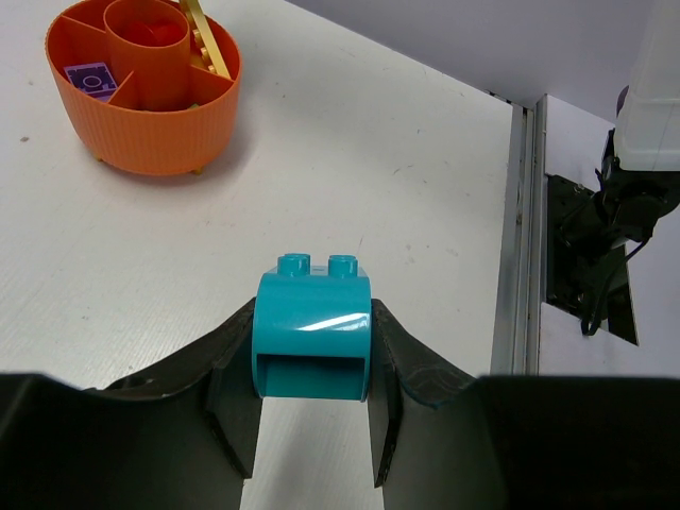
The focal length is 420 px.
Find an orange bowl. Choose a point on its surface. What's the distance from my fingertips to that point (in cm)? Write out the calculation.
Where the fingertips would meet: at (316, 306), depth ≈ 14.9 cm
Orange bowl: at (173, 140), depth ≈ 34.6 cm
Ahead = object depth - fingertip depth = 34.6 - 14.9 = 19.7 cm
Right of the fingertips ≈ -12.6 cm
Down from the fingertips ≈ -11.5 cm
Distance = sqrt(ahead^2 + right^2 + down^2) = sqrt(19.7^2 + (-12.6)^2 + (-11.5)^2) = 26.1 cm
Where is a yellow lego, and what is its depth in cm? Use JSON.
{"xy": [204, 37], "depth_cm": 35.6}
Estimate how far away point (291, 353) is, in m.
0.114
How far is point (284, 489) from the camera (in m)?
0.299
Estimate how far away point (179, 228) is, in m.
0.377
